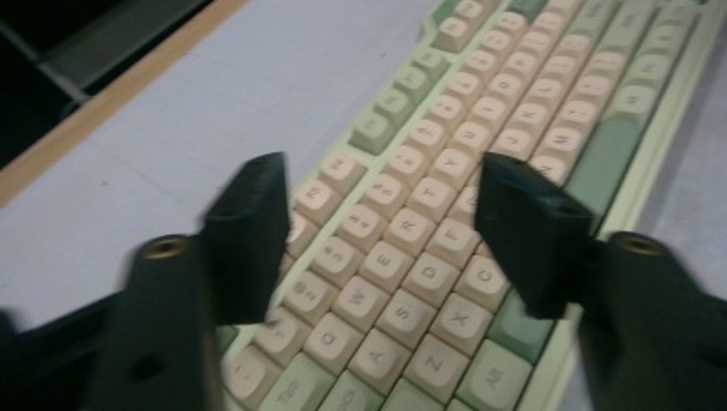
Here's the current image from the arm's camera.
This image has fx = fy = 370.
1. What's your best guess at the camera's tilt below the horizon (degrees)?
About 53 deg
